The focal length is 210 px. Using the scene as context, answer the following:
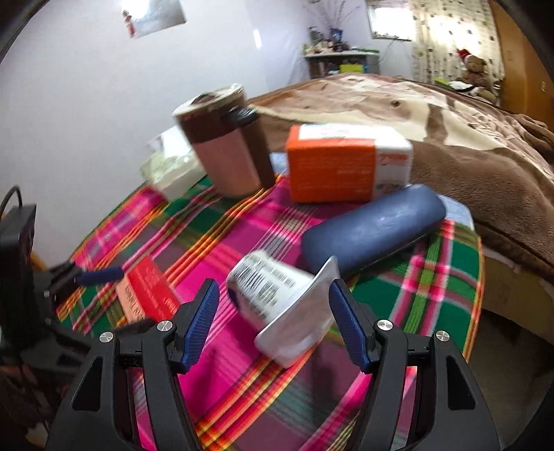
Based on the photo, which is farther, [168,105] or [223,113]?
[168,105]

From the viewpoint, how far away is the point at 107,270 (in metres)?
0.175

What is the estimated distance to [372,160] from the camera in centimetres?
18.6

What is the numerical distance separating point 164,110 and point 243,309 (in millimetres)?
1406

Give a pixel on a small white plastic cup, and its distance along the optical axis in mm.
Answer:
[277, 298], 112 mm

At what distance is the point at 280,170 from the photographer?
0.971 ft

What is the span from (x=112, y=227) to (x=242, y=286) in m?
0.326

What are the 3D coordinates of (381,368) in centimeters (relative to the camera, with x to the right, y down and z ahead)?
(3.6, 4.5, 5.2)

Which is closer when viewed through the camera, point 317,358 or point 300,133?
point 317,358

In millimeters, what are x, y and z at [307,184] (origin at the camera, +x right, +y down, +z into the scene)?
(38, -48, 218)

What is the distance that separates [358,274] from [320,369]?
0.083m

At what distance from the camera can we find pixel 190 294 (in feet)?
0.609

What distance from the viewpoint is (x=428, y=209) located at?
161 mm

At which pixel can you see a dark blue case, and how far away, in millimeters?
(374, 229), 166 millimeters

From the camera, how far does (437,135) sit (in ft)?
1.446

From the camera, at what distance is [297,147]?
196 millimetres

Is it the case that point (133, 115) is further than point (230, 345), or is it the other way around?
point (133, 115)

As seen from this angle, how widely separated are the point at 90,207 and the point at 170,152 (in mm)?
1103

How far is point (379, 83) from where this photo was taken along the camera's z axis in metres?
0.962
